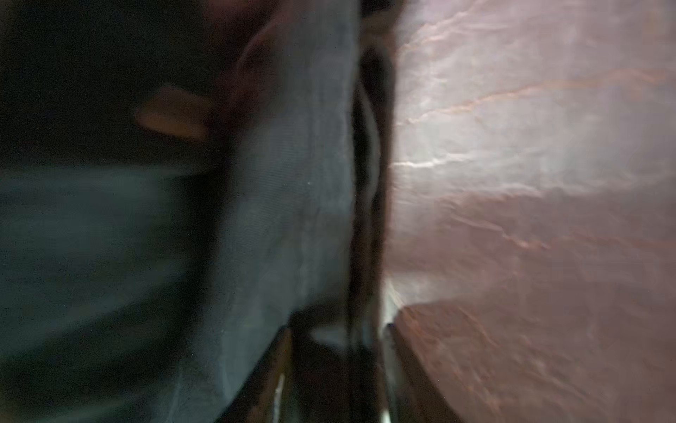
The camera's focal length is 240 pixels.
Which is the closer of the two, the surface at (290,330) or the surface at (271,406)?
the surface at (271,406)
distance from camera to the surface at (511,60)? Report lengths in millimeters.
84 mm
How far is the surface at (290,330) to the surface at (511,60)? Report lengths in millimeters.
123 mm
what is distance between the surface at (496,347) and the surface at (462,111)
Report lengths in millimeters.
79 mm
